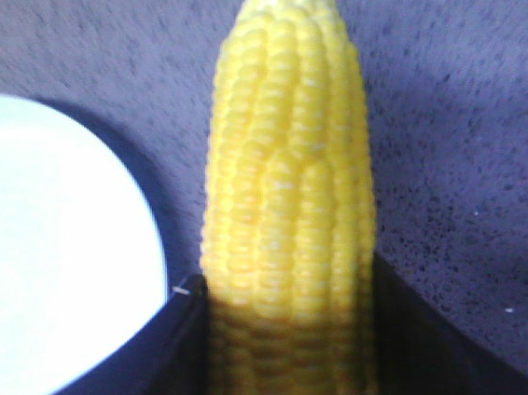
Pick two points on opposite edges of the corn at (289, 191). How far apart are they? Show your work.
Actual size ~ 3.9 cm
Endpoints: (207, 194), (371, 190)
Size in pixels = sqrt((371 - 207)**2 + (194 - 190)**2) = 164 px
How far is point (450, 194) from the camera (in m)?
0.207
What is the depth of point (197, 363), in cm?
7.5
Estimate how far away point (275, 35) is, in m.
0.109
